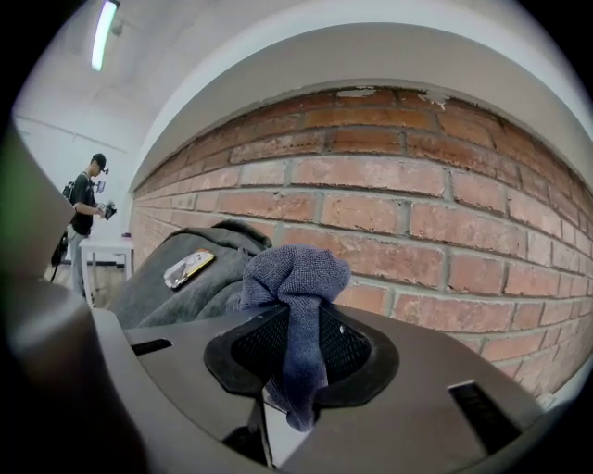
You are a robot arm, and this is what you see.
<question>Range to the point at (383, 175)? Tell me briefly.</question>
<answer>Maybe 16.7 centimetres.</answer>
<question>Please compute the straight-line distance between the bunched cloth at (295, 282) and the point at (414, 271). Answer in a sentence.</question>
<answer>They're about 15.2 centimetres apart.</answer>
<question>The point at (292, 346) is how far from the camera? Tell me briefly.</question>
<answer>Roughly 8.8 centimetres.</answer>
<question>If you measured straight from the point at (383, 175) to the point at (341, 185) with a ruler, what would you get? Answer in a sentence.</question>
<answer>I get 6.0 centimetres.</answer>
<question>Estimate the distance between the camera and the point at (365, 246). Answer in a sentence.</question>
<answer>The point at (365, 246) sits about 16.9 centimetres away.</answer>
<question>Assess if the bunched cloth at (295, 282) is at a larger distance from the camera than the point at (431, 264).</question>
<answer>No</answer>
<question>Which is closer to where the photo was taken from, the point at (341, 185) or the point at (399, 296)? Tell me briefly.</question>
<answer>Should be the point at (399, 296).</answer>
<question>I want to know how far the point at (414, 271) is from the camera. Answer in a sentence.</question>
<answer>The point at (414, 271) sits about 14.2 centimetres away.</answer>
